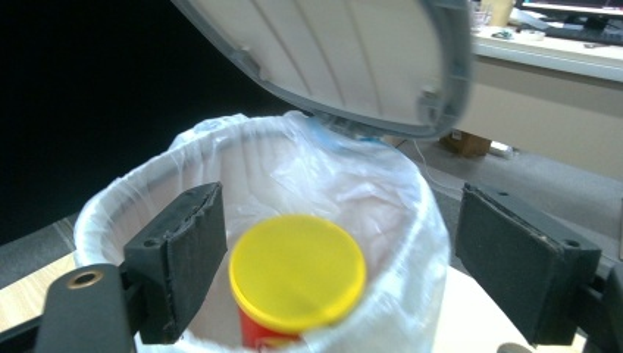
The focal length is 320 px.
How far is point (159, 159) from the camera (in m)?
0.237
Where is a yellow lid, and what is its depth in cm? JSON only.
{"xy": [297, 275], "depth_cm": 16.3}
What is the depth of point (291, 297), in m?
0.152
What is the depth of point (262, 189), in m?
0.314
